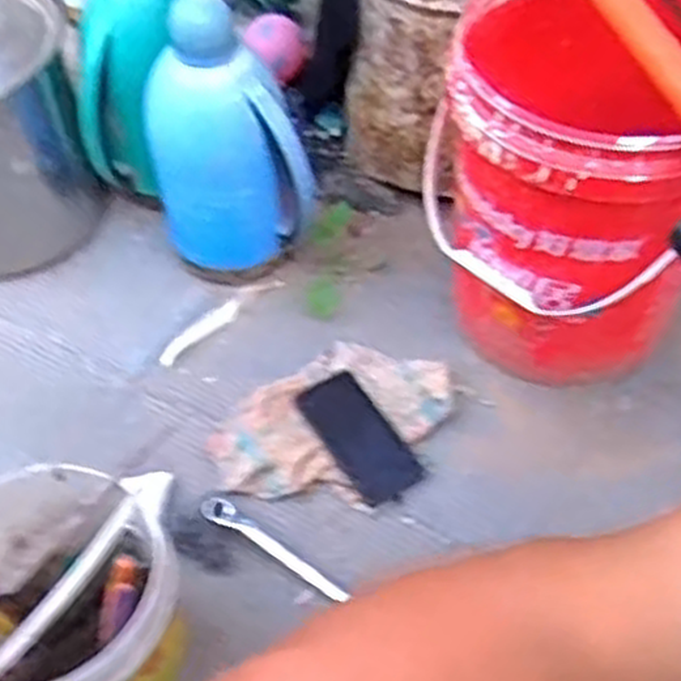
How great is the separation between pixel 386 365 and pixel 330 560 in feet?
0.794

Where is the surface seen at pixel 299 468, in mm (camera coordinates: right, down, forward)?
(-44, 139, 1004)

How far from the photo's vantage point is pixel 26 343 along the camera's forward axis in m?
1.155

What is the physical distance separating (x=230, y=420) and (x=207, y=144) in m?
0.303

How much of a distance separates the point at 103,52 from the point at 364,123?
351 mm

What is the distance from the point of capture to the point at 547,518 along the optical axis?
98.5 centimetres

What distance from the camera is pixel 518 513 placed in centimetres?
98.6

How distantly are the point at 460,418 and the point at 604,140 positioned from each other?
0.370 m

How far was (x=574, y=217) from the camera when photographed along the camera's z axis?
89.3 cm

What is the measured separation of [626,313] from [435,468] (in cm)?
27.1

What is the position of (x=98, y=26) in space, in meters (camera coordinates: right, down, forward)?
(-0.278, -0.359, 1.130)

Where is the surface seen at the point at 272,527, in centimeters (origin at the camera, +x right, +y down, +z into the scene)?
(-7.2, 19.8, 97.4)

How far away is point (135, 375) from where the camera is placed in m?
1.130

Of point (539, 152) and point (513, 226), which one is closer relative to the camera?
point (539, 152)

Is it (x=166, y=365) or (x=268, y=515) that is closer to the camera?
(x=268, y=515)

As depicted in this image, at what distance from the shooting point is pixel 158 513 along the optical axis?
964mm

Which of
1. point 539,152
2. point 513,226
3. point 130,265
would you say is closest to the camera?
point 539,152

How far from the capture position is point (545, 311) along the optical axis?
977 mm

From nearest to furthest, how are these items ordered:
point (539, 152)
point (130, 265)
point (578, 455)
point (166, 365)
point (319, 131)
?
point (539, 152) → point (578, 455) → point (166, 365) → point (130, 265) → point (319, 131)

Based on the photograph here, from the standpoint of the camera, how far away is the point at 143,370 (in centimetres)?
113.1

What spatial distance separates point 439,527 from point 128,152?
2.053 feet

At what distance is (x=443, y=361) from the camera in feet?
3.705

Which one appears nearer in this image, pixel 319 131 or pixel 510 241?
pixel 510 241
